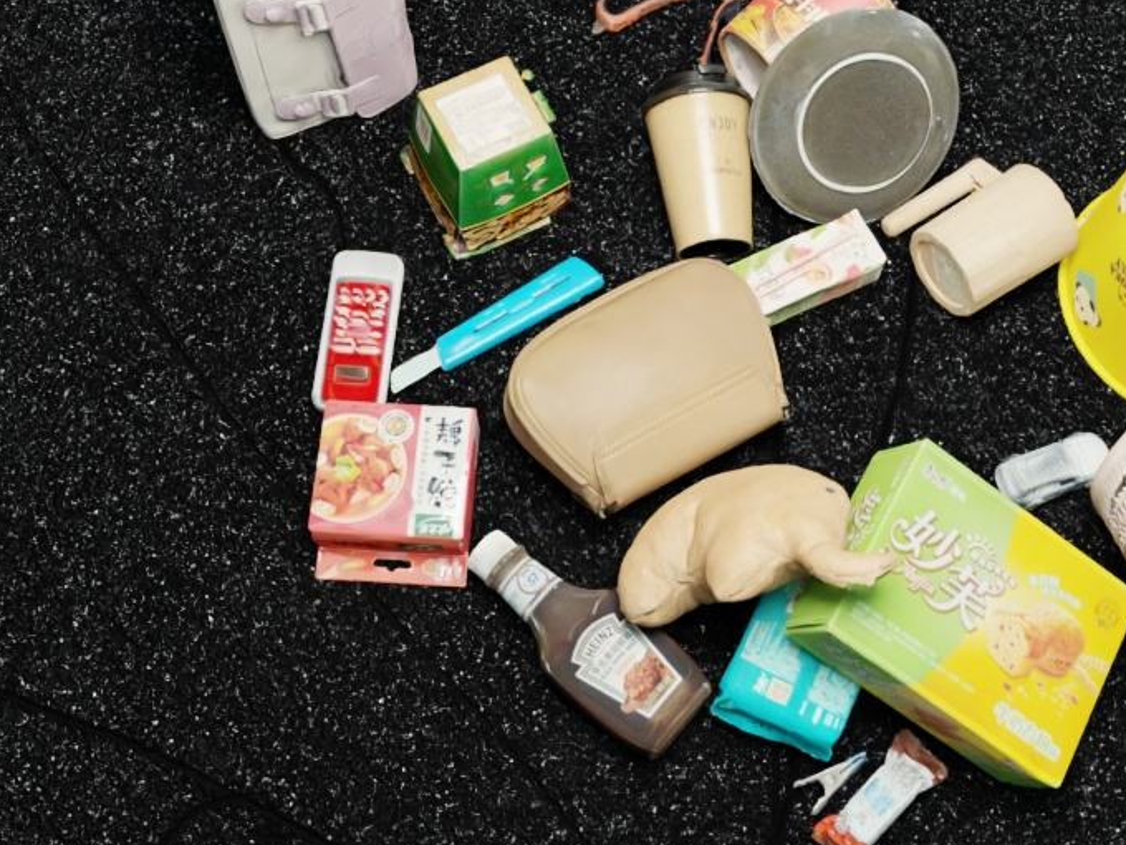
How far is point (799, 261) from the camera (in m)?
1.181
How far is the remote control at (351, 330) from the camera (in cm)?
118.1
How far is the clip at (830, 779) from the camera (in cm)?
106.8
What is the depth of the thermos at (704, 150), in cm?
121.5
